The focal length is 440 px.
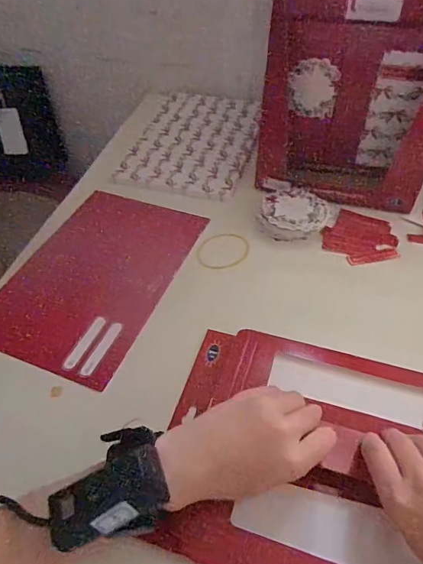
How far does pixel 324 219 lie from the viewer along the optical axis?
51.8cm

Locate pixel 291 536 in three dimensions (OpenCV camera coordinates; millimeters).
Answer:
(57, 182, 314)

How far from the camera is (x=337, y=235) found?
52.7 centimetres

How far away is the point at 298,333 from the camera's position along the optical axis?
1.478 ft

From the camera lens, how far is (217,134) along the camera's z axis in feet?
2.19

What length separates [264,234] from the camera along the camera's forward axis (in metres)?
0.52

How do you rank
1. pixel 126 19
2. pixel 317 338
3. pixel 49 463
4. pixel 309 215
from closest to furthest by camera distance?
pixel 49 463 → pixel 317 338 → pixel 309 215 → pixel 126 19

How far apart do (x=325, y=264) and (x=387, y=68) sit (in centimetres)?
23.6

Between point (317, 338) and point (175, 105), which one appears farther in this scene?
point (175, 105)

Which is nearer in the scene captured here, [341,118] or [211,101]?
[341,118]

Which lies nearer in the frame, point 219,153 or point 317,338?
point 317,338

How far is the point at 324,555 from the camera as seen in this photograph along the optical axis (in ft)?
1.01

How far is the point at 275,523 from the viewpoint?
0.32m

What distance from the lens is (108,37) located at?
63.8 centimetres

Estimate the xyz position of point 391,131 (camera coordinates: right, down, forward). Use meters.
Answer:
(0.218, -0.183, 0.535)

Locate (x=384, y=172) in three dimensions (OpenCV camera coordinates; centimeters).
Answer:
(21.7, -13.8, 55.5)

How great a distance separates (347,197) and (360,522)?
38.8 cm

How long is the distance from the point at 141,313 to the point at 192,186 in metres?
0.20

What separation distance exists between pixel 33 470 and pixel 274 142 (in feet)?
1.49

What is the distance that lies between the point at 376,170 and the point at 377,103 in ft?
0.26

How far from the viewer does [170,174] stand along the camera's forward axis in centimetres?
60.4

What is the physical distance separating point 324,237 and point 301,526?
317 mm

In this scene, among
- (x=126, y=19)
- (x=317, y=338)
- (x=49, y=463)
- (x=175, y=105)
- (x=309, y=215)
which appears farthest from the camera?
(x=175, y=105)
